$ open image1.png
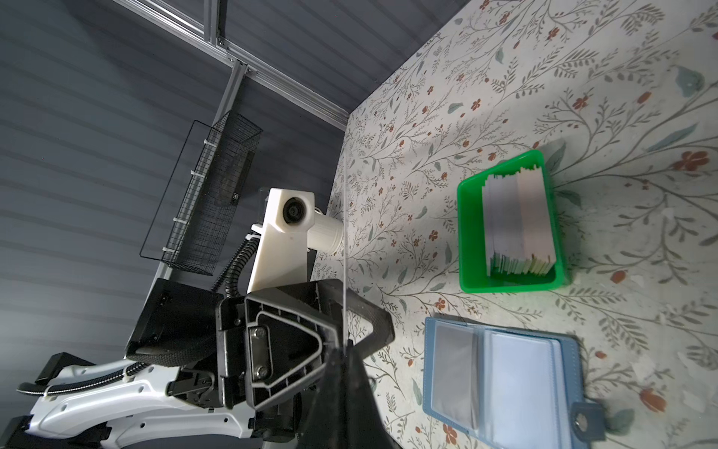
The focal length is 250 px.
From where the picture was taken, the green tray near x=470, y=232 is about 30.2 cm away.
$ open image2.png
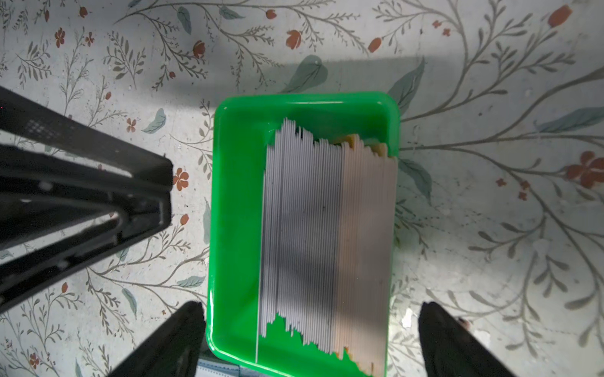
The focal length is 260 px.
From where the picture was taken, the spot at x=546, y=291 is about 12.2 cm away.
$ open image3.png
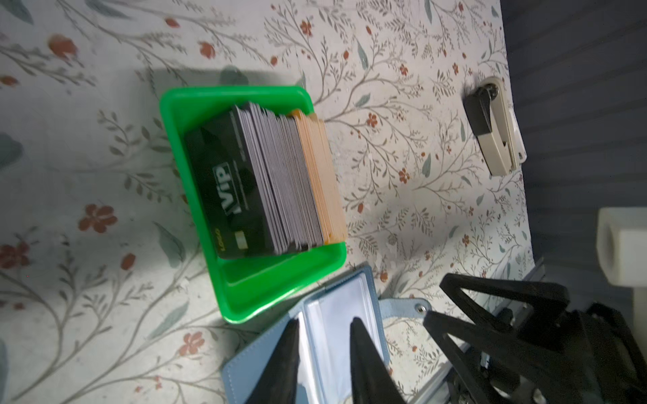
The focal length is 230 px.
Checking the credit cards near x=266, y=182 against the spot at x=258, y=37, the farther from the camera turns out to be the spot at x=258, y=37.
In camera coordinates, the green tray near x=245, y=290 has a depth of 16.4 cm.
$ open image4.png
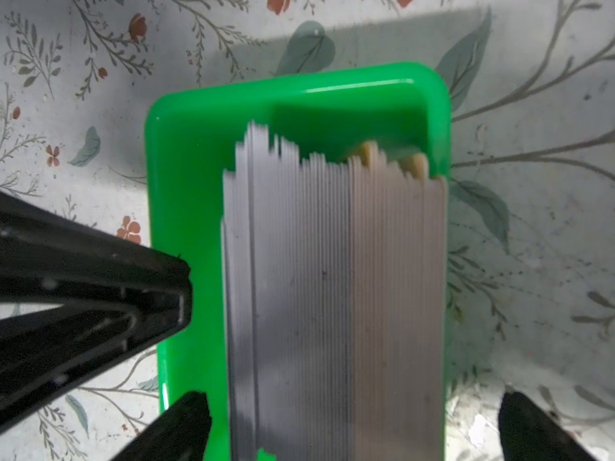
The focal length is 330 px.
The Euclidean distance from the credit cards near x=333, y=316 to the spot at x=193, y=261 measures 6.2 cm.
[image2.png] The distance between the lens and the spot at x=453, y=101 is 13.0 cm.
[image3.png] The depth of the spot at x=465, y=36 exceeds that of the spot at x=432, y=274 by 6.9 cm.
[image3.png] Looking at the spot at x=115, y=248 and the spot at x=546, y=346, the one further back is the spot at x=546, y=346.
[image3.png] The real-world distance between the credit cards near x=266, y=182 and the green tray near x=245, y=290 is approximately 7.7 cm.
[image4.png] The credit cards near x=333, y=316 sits 8.2 cm from the camera.
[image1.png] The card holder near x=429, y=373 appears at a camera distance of 31.2 cm.
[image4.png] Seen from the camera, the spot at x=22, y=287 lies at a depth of 8.3 cm.
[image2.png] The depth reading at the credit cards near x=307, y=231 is 11.5 cm.
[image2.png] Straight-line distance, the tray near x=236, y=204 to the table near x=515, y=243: 14.6 cm.
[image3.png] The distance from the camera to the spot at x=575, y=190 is 45.7 cm.
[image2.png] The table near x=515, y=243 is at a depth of 12.6 cm.
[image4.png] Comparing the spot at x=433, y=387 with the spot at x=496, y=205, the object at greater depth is the spot at x=496, y=205.
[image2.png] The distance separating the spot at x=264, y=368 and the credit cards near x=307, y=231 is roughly 7.4 cm.
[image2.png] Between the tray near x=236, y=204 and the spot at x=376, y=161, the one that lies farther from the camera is the tray near x=236, y=204.
